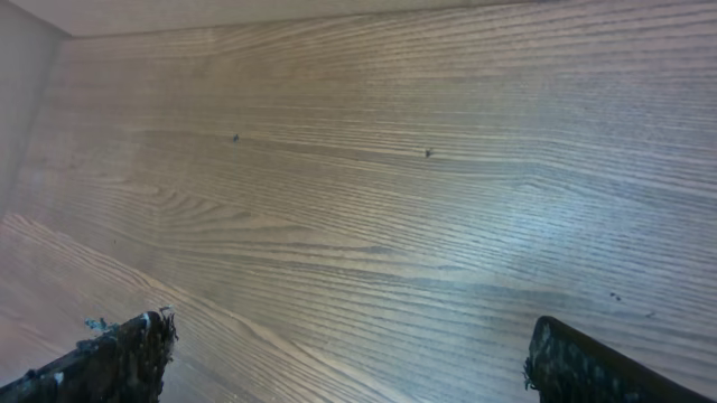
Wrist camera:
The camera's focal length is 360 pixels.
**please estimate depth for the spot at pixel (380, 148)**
38.0 cm

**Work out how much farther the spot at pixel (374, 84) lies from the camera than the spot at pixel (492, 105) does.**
6.2 cm

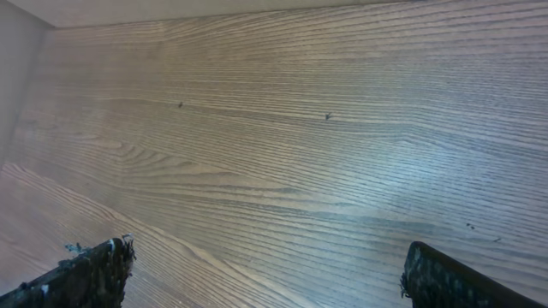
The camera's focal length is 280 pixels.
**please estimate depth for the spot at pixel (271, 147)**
38.4 cm

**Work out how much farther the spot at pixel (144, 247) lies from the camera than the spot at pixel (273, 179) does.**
8.4 cm

